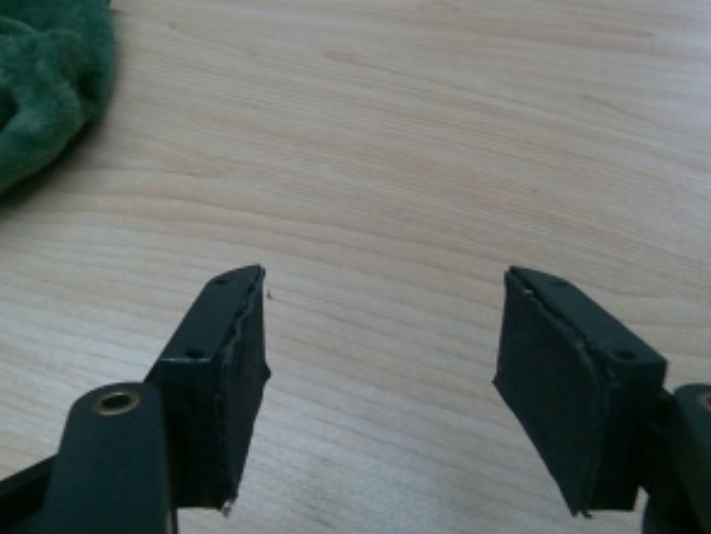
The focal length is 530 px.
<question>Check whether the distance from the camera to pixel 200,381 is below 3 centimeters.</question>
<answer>no</answer>
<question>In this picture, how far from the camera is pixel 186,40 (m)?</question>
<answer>roughly 0.263 meters</answer>
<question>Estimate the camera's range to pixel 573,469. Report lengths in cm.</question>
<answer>roughly 7.7 centimeters</answer>
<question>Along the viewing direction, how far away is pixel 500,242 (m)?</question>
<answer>roughly 0.177 meters</answer>
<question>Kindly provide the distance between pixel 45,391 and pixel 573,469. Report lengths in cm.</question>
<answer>roughly 14.2 centimeters</answer>
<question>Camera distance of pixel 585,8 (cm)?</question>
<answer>roughly 26.6 centimeters</answer>
